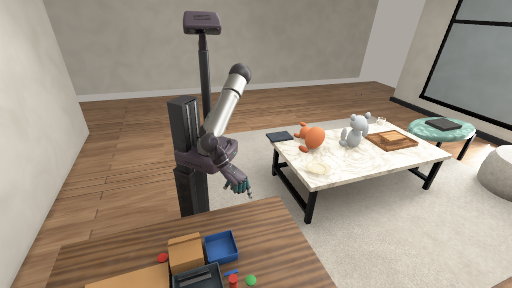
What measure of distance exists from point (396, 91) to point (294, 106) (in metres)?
2.486

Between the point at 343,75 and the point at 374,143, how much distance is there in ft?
16.862

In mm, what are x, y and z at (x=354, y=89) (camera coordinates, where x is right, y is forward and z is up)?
(2583, 6148, 1429)

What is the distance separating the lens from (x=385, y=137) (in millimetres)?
2552

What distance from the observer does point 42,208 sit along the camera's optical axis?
212.4 centimetres

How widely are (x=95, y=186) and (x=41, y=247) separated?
2.458ft

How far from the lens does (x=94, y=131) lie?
3615 mm

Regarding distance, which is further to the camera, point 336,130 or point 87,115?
point 87,115

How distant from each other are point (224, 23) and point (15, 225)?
194.69 inches

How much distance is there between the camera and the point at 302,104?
16.451 ft

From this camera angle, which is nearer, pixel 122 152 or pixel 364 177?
pixel 364 177

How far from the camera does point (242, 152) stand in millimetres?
3217

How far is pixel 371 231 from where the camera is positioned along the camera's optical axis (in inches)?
84.17

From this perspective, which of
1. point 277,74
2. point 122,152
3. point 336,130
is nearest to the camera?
point 336,130

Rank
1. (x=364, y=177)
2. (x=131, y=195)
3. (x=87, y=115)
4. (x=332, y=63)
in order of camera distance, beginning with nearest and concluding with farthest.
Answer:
(x=364, y=177) → (x=131, y=195) → (x=87, y=115) → (x=332, y=63)

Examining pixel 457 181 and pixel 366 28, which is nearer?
pixel 457 181

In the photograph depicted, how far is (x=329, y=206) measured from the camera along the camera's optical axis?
2391 millimetres

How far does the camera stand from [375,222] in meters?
2.232

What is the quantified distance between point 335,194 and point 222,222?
170.5 centimetres

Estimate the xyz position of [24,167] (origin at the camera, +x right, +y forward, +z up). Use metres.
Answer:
(-1.938, 1.963, -0.197)

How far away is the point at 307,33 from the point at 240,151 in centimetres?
435.6

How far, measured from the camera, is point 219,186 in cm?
259.1

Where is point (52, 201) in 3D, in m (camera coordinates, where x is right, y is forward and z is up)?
(-1.997, 2.301, -0.564)
